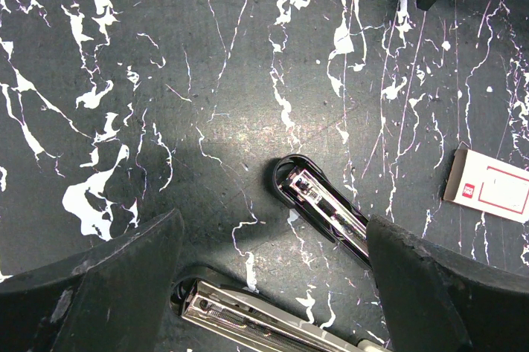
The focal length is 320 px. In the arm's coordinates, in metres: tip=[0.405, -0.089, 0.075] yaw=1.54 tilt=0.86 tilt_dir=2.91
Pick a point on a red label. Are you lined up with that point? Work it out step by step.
Red label: at (467, 192)
Spot straight below the gripper: (251, 205)
Error right in the image: about 0.154 m
Error up in the image: about 0.008 m
Image right, in the arm's axes = (cos(yaw), sin(yaw)) = (cos(1.54), sin(1.54)) = (0.031, 1.000)
Image up, in the arm's axes = (-sin(yaw), cos(yaw)) = (-1.000, 0.031)
Move = error right * image right + error up * image up = 0.154 * (0.031, 1.000) + 0.008 * (-1.000, 0.031) = (-0.003, 0.154) m
New position = tip + move = (0.405, -0.089) + (-0.003, 0.154) = (0.402, 0.065) m
Distance to move = sqrt((-0.003)^2 + 0.154^2) = 0.154 m
Lined up (within 0.02 m)? 0.154 >= 0.02, so no
